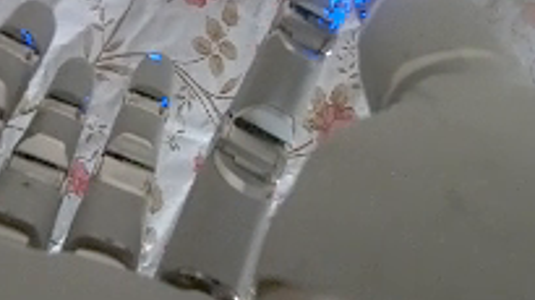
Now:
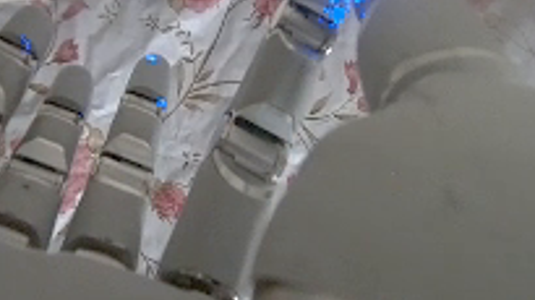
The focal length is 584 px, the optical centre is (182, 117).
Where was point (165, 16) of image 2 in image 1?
out of view
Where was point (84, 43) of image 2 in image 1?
out of view
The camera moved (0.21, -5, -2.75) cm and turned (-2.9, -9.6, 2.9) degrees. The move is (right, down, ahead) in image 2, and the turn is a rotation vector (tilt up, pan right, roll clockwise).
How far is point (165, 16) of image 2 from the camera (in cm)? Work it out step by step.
Same point in image 1: out of view, so can't triangulate
Depth by eye ≈ 54.4 cm
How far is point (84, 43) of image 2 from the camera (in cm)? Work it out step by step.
Same point in image 1: out of view, so can't triangulate
Depth by eye ≈ 52.7 cm
